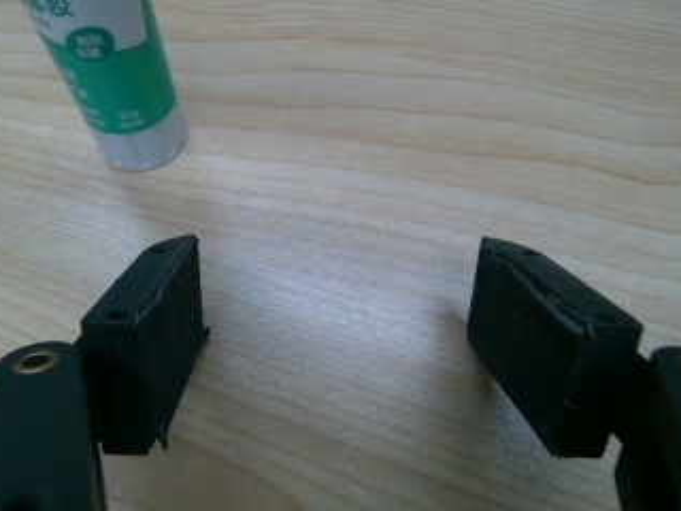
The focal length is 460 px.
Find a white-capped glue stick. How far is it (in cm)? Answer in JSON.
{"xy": [101, 37], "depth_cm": 9.3}
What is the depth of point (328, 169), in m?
0.13
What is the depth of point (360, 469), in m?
0.09
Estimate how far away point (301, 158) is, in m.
0.13
